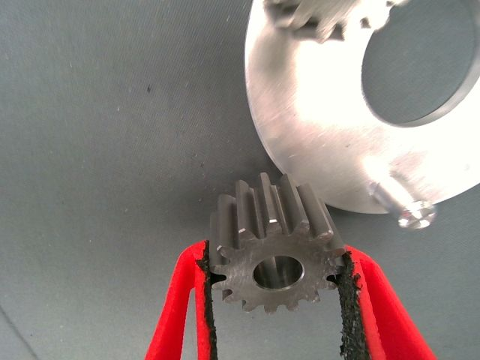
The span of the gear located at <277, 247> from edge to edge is 39 mm.
